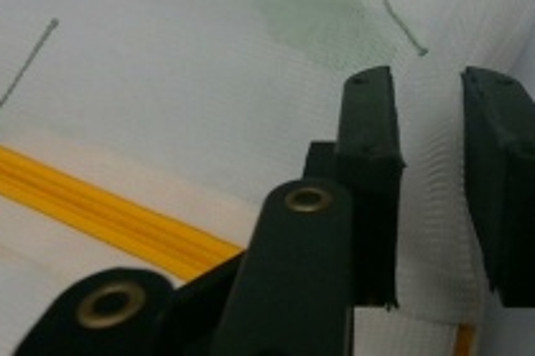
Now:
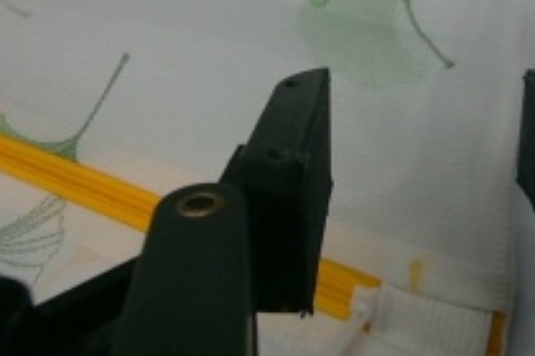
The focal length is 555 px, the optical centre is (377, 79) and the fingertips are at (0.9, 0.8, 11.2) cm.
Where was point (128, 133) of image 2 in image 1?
[53, 110]
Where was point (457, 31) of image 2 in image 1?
[432, 16]
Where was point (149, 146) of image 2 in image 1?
[76, 125]
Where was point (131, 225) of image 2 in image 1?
[51, 215]
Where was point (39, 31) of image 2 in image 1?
out of view
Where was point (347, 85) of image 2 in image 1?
[308, 65]
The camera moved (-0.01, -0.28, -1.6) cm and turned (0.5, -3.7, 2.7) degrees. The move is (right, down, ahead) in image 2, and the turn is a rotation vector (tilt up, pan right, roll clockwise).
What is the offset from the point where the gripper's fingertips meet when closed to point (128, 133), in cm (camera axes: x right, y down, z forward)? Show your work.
Match in image 1: (53, 110)
Lens distortion: small
Corrected for the turn = (53, 110) rotated by (-0.5, 3.7, -2.7) degrees = (101, 128)
Shift in x = 101 - 128 = -27 px
Pixels from centre = 101 - 377 = -276 px
Depth = (focal length * move right - pixels from centre * move ahead) / shift = (555 * (-0.01) - (-276) * (-1.6)) / (-27) = (-5.55 - 441.6) / (-27) = -447.15 / (-27) = 16.6 cm
Right of the camera = (x - centre x) * depth / focal length = (128 - 377) * 16.6 / 555 = -7.4 cm
Down from the camera = (y - centre y) * depth / focal length = (133 - 79) * 16.6 / 555 = 1.6 cm
From the fingertips = (right, down, depth) - fingertips = (-7.4, 1.6, 16.6) - (0.9, 0.8, 11.2) = (-8.3, 0.8, 5.4) cm
If I closed now, would that point be between the fingertips? no
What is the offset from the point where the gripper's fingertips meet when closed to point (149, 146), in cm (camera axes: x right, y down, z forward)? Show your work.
Match in image 1: (76, 125)
Lens distortion: small
Corrected for the turn = (76, 125) rotated by (-0.5, 3.7, -2.7) degrees = (123, 141)
Shift in x = 123 - 149 = -26 px
Pixels from centre = 123 - 377 = -254 px
Depth = (focal length * move right - pixels from centre * move ahead) / shift = (555 * (-0.01) - (-254) * (-1.6)) / (-26) = (-5.55 - 406.4) / (-26) = -411.95 / (-26) = 15.8 cm
Right of the camera = (x - centre x) * depth / focal length = (149 - 377) * 15.8 / 555 = -6.5 cm
Down from the camera = (y - centre y) * depth / focal length = (146 - 79) * 15.8 / 555 = 1.9 cm
From the fingertips = (right, down, depth) - fingertips = (-6.5, 1.9, 15.8) - (0.9, 0.8, 11.2) = (-7.4, 1.1, 4.6) cm
If I closed now, would that point be between the fingertips? no
